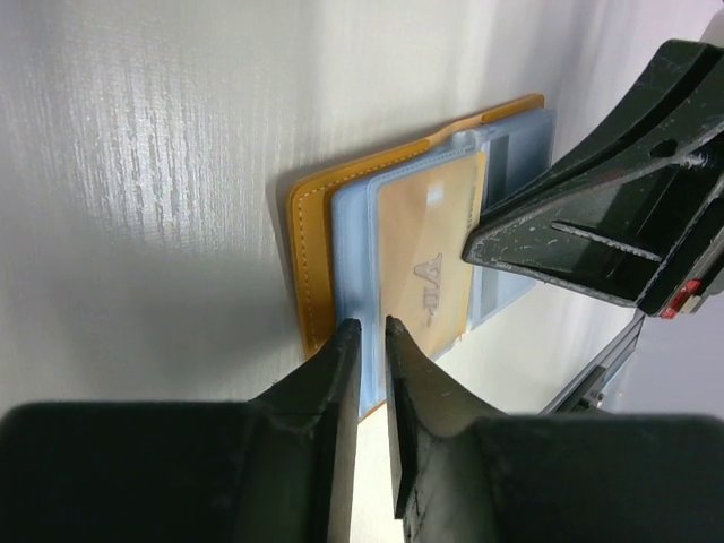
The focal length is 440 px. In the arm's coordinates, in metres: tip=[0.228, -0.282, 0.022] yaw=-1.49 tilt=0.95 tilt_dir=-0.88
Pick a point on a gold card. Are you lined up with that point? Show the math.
Gold card: at (428, 208)
Where the gripper would land, going straight down: (360, 324)
Error right in the image ≈ 0.031 m
Error up in the image ≈ 0.035 m
Image right, in the arm's axes = (cos(yaw), sin(yaw)) = (cos(-1.49), sin(-1.49)) = (0.081, -0.997)
Image up, in the arm's axes = (-sin(yaw), cos(yaw)) = (0.997, 0.081)
Move = error right × image right + error up × image up = 0.031 × (0.081, -0.997) + 0.035 × (0.997, 0.081) = (0.037, -0.028) m
New position = tip + move = (0.228, -0.282) + (0.037, -0.028) = (0.265, -0.310) m
Length of the move = √(0.037² + (-0.028)²) = 0.046 m
Lined up (within 0.02 m)? 0.046 ≥ 0.02, so no
